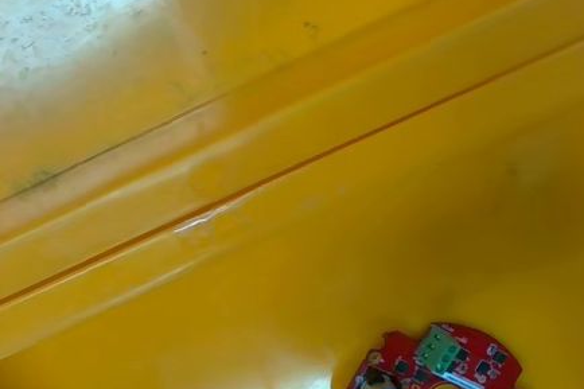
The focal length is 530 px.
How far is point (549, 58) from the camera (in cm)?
13.5
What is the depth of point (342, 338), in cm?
23.8
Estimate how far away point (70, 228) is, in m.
0.144
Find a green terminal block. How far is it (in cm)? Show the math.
Location: (438, 351)
Edges: (422, 339), (453, 361)
Span in pixels = √((453 − 422)² + (361 − 339)²) = 38 px
Physical span ≈ 1.6 cm
Distance = focal length × physical span ÷ span in pixels = 530 × 1.6 ÷ 38 = 22.3 cm
